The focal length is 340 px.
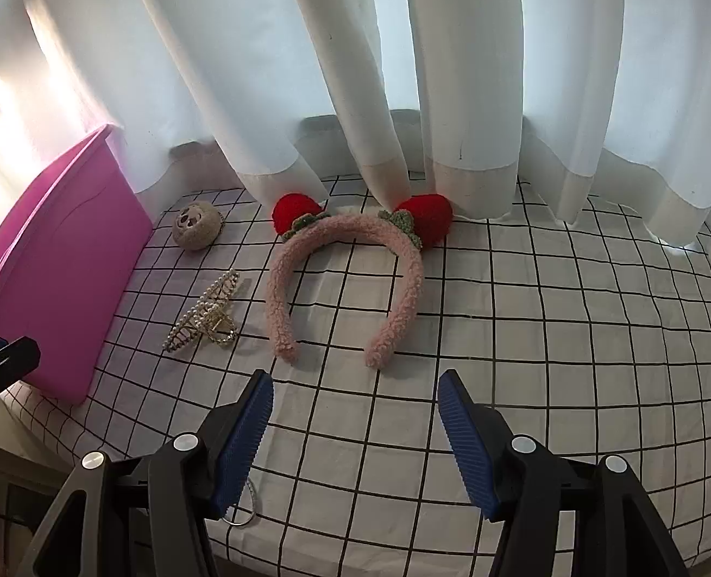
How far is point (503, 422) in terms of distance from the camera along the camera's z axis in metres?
0.084

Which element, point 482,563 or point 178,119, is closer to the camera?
point 482,563

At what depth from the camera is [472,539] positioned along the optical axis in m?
0.179

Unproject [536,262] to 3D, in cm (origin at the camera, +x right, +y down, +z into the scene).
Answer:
(18.4, -2.8, 30.3)

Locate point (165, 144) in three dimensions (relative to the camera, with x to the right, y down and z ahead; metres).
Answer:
(-0.293, -0.226, 0.425)

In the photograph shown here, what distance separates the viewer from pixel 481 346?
0.267m

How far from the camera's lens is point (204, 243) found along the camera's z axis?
15.25 inches

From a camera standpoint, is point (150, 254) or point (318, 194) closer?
point (318, 194)

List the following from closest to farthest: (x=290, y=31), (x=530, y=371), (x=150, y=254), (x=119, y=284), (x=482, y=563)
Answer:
1. (x=482, y=563)
2. (x=530, y=371)
3. (x=290, y=31)
4. (x=119, y=284)
5. (x=150, y=254)

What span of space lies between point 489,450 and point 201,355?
1.011 feet

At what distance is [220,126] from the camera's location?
30.5cm

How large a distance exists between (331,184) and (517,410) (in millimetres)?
348

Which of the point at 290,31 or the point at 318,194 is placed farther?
the point at 318,194

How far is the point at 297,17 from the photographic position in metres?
0.264

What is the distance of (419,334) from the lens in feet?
0.935

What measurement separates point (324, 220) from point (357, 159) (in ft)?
0.237

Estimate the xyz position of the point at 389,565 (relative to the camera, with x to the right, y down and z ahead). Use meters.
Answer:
(0.024, 0.199, 0.178)

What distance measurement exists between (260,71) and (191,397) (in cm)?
35.0

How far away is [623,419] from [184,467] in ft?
1.002

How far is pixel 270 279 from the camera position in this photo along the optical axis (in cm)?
31.5

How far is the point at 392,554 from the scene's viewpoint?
0.183 metres

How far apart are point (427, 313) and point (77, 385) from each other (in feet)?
1.368

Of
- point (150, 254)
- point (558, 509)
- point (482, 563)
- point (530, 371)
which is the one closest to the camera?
point (558, 509)
